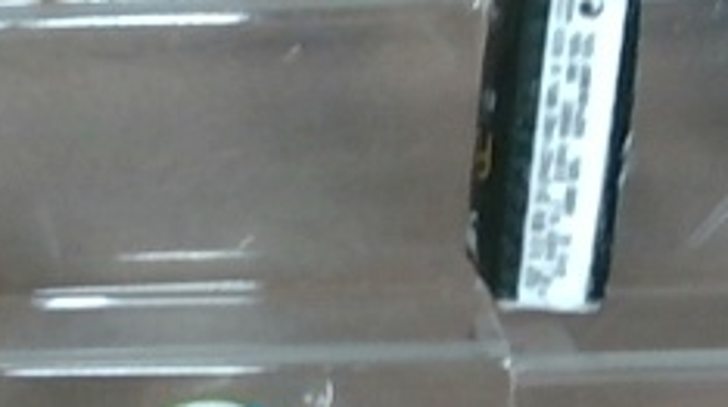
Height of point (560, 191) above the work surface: 0.142m
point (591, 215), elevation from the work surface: 0.142m
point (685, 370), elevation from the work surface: 0.148m
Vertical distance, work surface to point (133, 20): 0.000m
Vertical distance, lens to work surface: 0.411m
